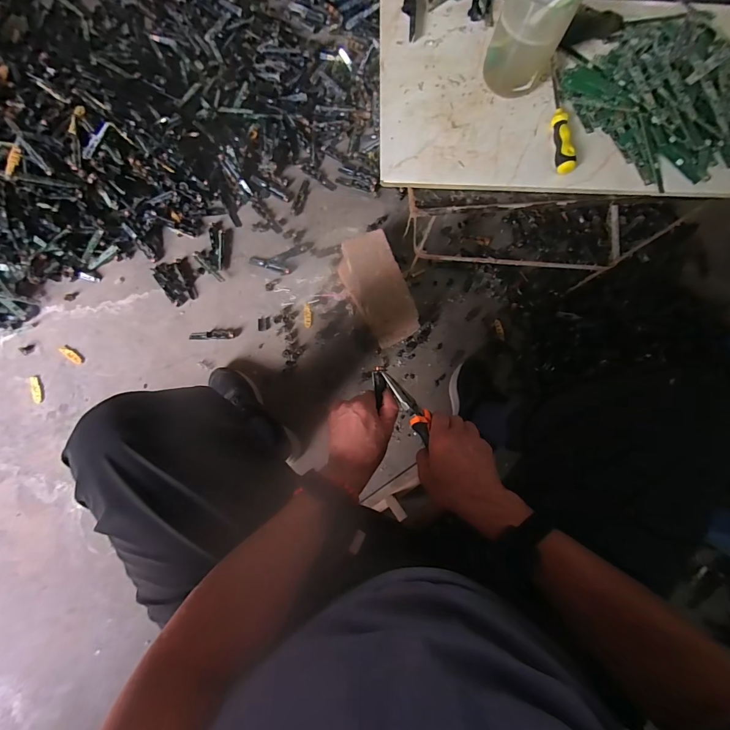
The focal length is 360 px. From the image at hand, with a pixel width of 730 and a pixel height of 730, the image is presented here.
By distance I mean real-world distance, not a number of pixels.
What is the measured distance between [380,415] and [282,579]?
0.646ft

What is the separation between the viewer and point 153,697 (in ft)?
0.797

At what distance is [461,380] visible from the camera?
2.625 feet

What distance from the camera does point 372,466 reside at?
1.350 ft

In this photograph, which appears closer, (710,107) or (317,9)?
(710,107)

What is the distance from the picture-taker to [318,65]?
89.5cm

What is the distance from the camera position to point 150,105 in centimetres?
77.3

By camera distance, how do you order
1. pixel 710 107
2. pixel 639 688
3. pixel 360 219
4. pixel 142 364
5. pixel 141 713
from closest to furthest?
pixel 141 713 → pixel 639 688 → pixel 710 107 → pixel 142 364 → pixel 360 219

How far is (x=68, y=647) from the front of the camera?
693 mm

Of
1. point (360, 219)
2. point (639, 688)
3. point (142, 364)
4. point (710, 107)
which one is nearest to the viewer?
point (639, 688)

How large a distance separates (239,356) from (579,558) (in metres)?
0.707

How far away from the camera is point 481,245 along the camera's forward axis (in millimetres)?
881

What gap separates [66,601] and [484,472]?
0.866 meters

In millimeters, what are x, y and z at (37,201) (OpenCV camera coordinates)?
(-648, -324, 715)

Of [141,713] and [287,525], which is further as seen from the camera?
[287,525]

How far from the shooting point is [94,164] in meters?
0.727

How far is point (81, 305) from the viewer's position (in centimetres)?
81.2

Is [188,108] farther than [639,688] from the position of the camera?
Yes

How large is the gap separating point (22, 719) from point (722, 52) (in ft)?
4.899

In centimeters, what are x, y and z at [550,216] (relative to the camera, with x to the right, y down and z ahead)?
(45.5, -36.5, 88.7)

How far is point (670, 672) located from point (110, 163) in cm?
108.9

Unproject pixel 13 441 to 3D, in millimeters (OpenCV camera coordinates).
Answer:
(-736, 159, 755)

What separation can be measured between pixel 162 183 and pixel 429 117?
2.136 feet
